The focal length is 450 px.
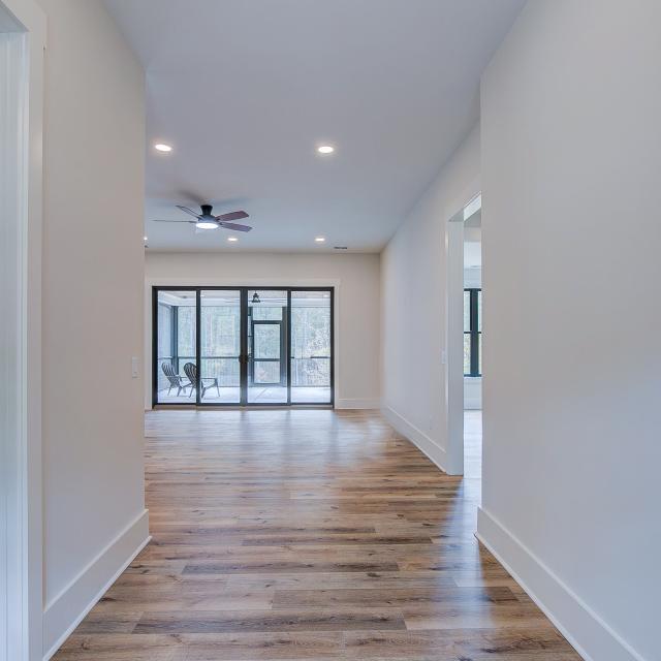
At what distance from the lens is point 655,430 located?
1372 millimetres

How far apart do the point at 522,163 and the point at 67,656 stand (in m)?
2.90

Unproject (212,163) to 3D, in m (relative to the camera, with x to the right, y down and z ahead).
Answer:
(-1.09, -1.54, 4.11)

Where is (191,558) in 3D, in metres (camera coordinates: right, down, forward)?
(-0.76, 1.24, 2.44)

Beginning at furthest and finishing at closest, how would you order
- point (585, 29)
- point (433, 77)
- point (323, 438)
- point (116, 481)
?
point (323, 438)
point (433, 77)
point (116, 481)
point (585, 29)

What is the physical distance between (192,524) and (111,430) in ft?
3.36

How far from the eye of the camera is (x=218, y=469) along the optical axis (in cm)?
414

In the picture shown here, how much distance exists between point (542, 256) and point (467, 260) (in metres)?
6.10

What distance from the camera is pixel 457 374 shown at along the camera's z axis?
397cm

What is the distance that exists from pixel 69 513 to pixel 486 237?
2.56 m

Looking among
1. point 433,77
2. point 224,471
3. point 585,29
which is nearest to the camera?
point 585,29

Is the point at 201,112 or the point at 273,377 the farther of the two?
the point at 273,377

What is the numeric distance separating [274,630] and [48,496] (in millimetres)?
1042

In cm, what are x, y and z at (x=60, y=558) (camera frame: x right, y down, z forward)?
(-107, 91, 178)

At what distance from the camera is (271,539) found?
2.67 m

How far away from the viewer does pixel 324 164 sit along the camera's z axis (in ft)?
13.5

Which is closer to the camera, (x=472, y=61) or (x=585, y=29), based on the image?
(x=585, y=29)

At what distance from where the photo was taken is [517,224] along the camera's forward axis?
2289mm

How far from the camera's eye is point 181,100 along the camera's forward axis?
120 inches

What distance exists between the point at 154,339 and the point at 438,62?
22.1ft

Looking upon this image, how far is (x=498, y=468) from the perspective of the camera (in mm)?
2520

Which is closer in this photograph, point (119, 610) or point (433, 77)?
point (119, 610)

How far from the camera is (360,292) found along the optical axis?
807cm
